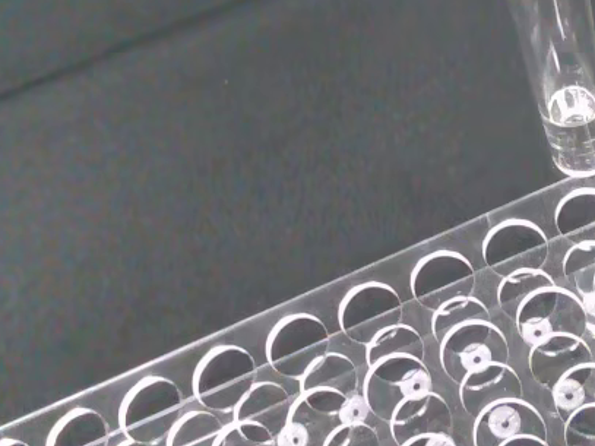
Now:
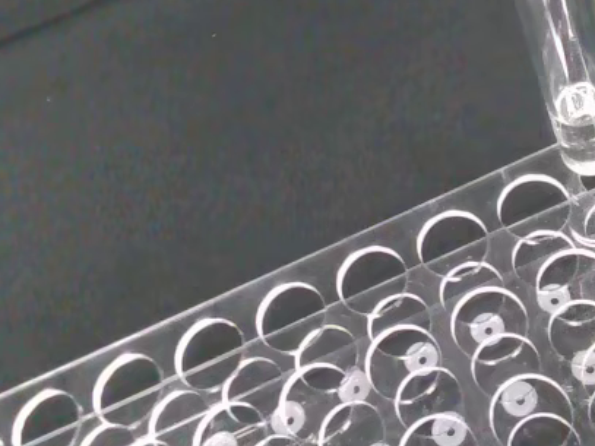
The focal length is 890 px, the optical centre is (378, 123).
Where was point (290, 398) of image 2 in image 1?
[295, 419]
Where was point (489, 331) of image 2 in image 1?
[477, 359]
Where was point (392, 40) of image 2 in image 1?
[391, 88]
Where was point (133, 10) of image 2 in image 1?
[151, 56]
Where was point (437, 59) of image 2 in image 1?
[433, 106]
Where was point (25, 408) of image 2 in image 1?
[57, 425]
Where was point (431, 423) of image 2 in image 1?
[423, 442]
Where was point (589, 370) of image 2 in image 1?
[568, 396]
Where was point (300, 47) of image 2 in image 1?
[306, 93]
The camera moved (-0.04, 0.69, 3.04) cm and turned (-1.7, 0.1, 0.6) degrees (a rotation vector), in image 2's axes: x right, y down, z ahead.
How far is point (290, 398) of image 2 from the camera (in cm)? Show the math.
Match in image 1: (295, 419)
Lens distortion: small
Corrected for the turn = (295, 419) rotated by (1.7, -0.1, -0.6) degrees = (297, 391)
Parallax in x = 297 - 290 = 7 px, too small to triangulate
Depth by eye ~ 28.7 cm
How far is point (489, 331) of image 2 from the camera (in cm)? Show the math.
Match in image 1: (477, 359)
Lens distortion: small
Corrected for the turn = (477, 359) rotated by (1.7, -0.1, -0.6) degrees = (477, 330)
Parallax in x = 477 - 489 = -12 px
Pixels from centre = 477 - 378 = 99 px
Depth = (focal length * move right - pixels from centre * move ahead) / parallax = (890 * (-0.04) - 99 * 3.04) / (-12) = (-35.6 - 300.96) / (-12) = -336.56 / (-12) = 28.0 cm
